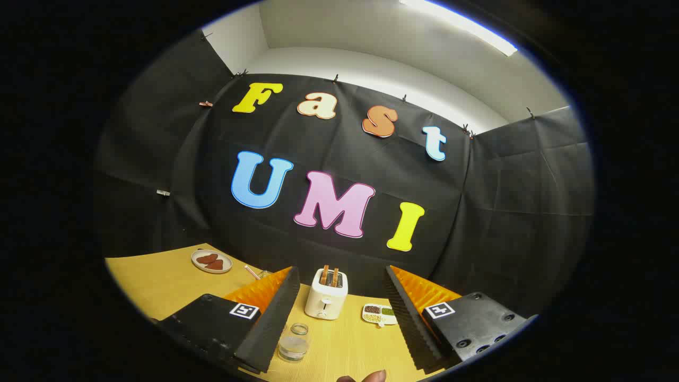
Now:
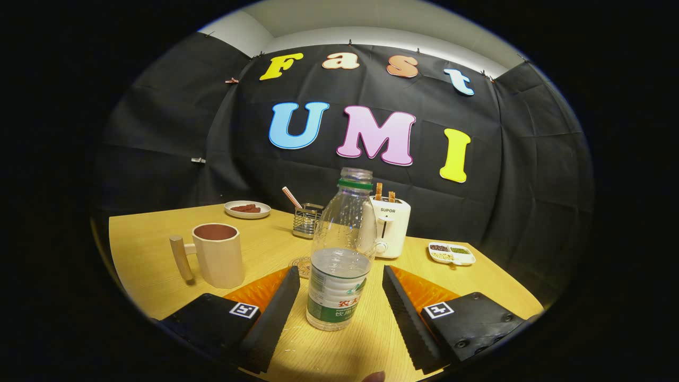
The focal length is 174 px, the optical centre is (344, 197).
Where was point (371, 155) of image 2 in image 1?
[325, 226]
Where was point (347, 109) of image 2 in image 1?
[309, 174]
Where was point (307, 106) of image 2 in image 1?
[272, 162]
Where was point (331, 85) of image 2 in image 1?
[300, 138]
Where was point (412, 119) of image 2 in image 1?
[372, 192]
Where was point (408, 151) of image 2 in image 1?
[361, 225]
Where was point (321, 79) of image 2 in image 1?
[291, 129]
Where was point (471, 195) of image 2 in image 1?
[413, 259]
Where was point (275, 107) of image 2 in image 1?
[240, 154]
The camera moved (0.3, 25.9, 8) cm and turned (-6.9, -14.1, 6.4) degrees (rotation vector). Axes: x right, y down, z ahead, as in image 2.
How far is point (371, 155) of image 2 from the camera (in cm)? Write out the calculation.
Same point in image 1: (325, 226)
Lens distortion: too large to triangulate
Estimated depth ≈ 73.7 cm
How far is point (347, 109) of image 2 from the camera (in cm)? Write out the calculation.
Same point in image 1: (309, 174)
Lens distortion: too large to triangulate
Estimated depth ≈ 74.2 cm
